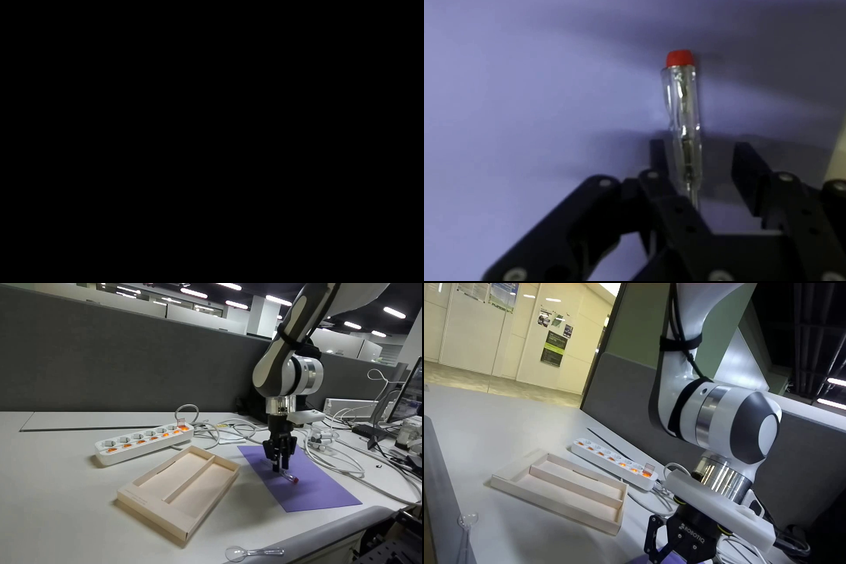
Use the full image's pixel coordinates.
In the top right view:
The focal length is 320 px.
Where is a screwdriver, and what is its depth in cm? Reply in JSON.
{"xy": [684, 111], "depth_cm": 17.7}
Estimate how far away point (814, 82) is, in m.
0.19
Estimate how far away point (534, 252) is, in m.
0.09
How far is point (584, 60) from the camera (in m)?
0.18
